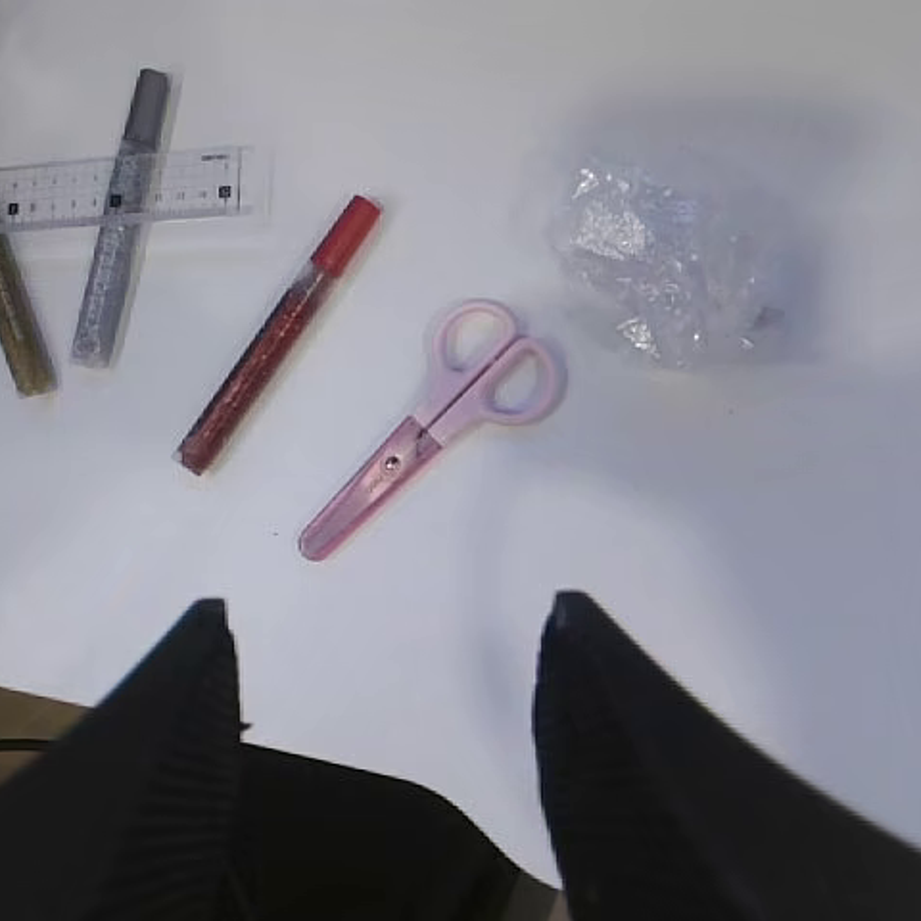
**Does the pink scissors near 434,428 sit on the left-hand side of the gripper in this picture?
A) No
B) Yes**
A

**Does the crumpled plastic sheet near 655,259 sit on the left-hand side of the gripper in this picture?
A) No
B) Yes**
A

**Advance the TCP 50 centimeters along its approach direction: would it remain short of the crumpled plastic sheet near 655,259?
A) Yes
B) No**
B

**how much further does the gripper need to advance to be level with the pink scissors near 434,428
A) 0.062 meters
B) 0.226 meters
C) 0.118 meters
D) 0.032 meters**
B

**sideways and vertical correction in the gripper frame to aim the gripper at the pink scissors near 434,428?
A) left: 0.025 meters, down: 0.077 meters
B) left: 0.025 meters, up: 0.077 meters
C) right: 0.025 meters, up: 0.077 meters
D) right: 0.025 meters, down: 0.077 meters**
D

